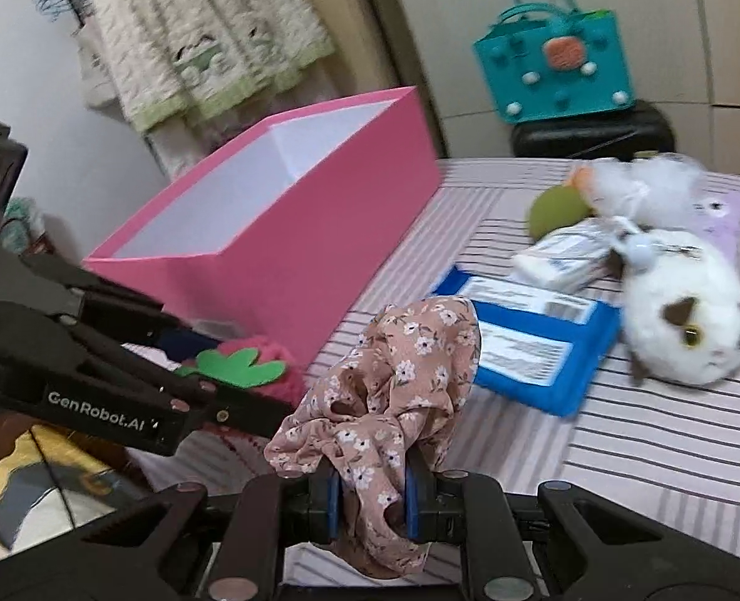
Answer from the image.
How far is the spot at pixel (329, 89) from me, looking through this camera (m)? Reply in plain English.
It's about 1.267 metres away.

Of the strawberry at (246, 368) and the pink floral scrunchie at (390, 380), which sits deeper in the scene? Reply in plain English.
I'd go with the strawberry.

Which lies at the greater depth: the spot at pixel (366, 16) or the pink box at (277, 229)? Reply in plain English.
The more distant is the spot at pixel (366, 16).

Relative to the camera, is the spot at pixel (378, 432) nearer than the spot at pixel (317, 10)? Write 1 for yes and 0 for no.
1

What's the length of the vector from the pink box at (277, 229) to the pink floral scrunchie at (390, 380) (m)? Reply in plain English.
About 0.182 metres.

Which of these is closer to the viewer: the spot at pixel (534, 145) or the spot at pixel (208, 293)? Reply in plain English.
The closer one is the spot at pixel (208, 293).

Determine the distance from the strawberry at (246, 368) to the spot at pixel (317, 10). Answer in m. Reply in plain English.
Approximately 1.264 metres.

Estimate the camera's range to the spot at pixel (523, 79). Answer in m. Reply in plain English.
The camera is 0.836 metres from the spot at pixel (523, 79).

